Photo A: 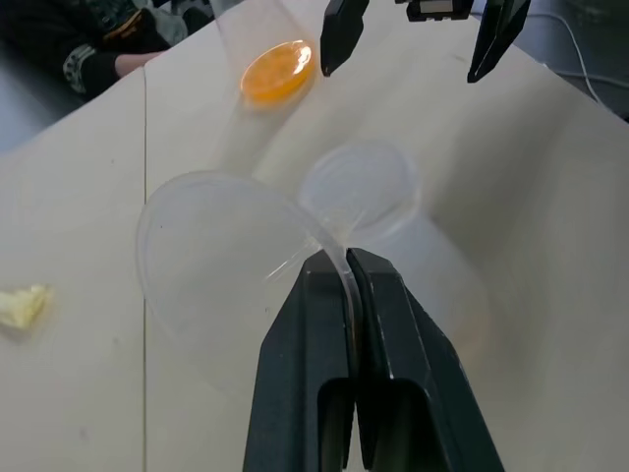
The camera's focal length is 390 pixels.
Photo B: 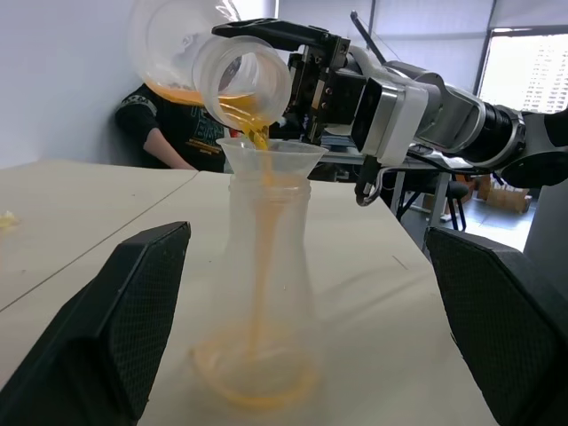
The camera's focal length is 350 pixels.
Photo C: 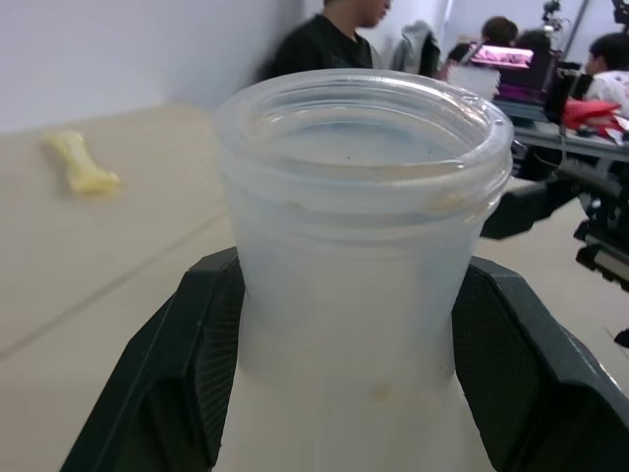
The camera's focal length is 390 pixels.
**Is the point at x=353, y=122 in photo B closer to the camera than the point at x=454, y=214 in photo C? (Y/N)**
N

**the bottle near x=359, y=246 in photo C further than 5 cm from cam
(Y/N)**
Y

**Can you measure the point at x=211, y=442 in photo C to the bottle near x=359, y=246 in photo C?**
4.2 cm

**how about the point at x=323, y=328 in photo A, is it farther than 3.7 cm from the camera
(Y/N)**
Y

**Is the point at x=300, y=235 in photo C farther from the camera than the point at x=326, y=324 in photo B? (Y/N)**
N

